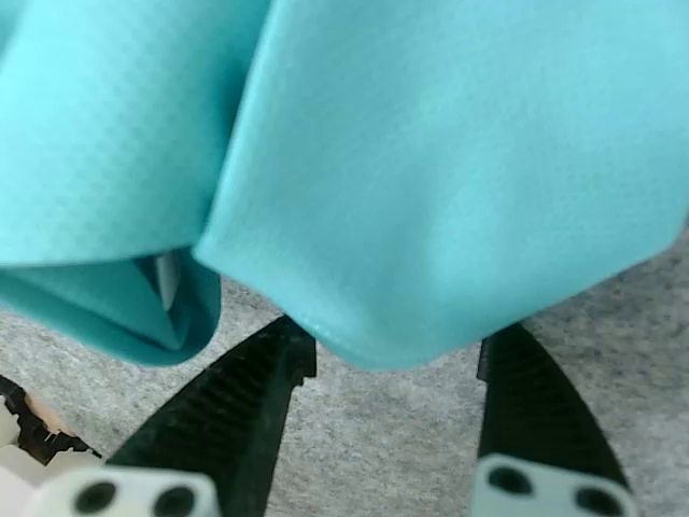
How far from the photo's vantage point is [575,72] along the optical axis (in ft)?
0.220

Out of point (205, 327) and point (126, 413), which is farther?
point (126, 413)

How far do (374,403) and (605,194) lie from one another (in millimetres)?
101

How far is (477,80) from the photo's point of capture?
0.223ft

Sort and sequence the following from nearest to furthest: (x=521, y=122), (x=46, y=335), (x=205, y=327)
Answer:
(x=521, y=122) < (x=205, y=327) < (x=46, y=335)

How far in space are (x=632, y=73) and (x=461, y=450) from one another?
121 mm

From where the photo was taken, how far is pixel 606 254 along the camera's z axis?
0.271 feet

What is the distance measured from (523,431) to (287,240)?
49 millimetres

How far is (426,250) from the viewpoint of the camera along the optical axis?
0.279ft

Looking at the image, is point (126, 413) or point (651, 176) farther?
point (126, 413)

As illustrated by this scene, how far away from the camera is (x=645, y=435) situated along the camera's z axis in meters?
0.123

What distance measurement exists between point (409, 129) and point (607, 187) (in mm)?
33

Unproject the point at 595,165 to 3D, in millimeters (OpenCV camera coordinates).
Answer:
(39, -13, 75)

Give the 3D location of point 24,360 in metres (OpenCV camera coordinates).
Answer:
(-0.133, 0.046, 0.208)

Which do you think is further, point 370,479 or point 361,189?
point 370,479

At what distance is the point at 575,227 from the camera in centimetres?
8.1

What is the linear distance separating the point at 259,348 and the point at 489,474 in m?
0.054

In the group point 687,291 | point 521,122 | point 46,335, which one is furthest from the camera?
point 46,335

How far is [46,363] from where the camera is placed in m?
0.204

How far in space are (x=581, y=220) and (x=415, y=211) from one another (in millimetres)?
27

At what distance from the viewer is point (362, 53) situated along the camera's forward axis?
0.213ft

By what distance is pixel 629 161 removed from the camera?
0.073 metres

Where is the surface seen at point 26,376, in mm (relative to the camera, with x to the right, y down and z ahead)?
(-138, 55, 217)
